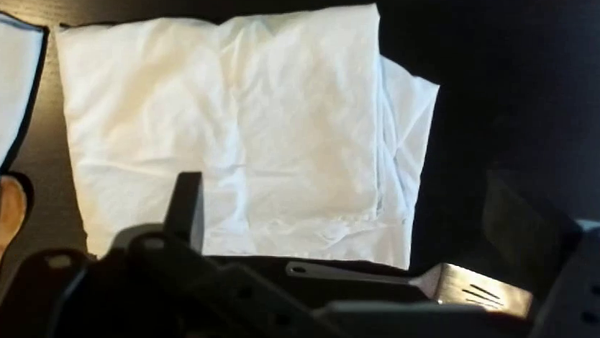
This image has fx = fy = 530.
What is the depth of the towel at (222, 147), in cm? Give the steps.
Physical size: about 38.7 cm
Opposite edges: (70, 157), (429, 134)
Size in pixels = sqrt((429 - 70)^2 + (157 - 134)^2) = 360 px
Depth = focal length * physical size / size in pixels = 530 * 38.7 / 360 = 57.0 cm
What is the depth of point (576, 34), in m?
0.57
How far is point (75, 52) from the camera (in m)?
0.52
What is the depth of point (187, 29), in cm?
51.7
